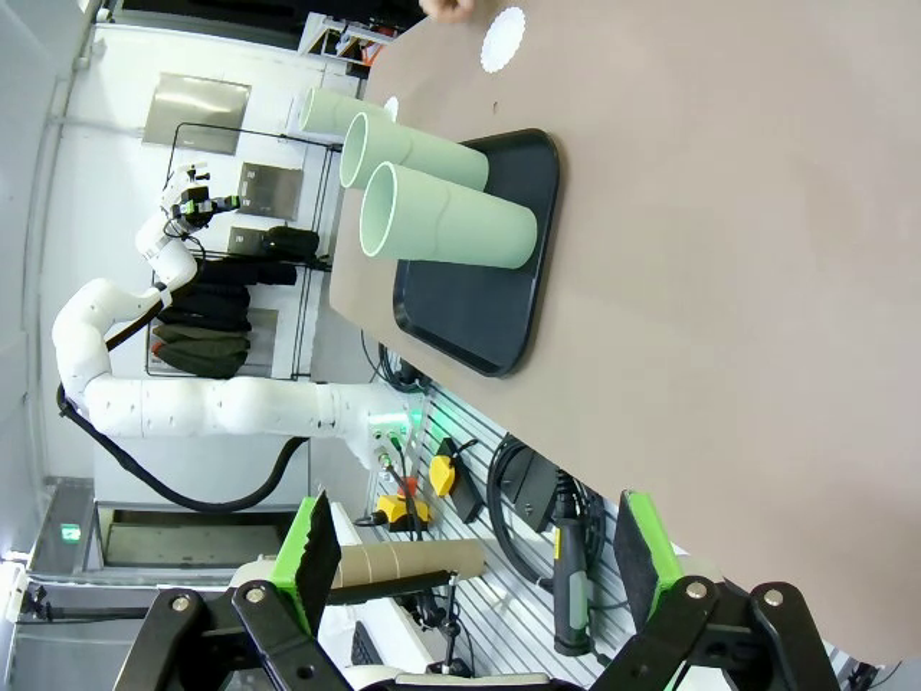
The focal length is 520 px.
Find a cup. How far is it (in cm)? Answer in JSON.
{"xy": [418, 215], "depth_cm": 43.0}
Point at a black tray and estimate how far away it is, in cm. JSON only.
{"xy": [471, 313], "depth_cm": 61.0}
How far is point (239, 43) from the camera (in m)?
3.397
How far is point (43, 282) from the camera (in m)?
3.180
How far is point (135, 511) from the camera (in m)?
4.385
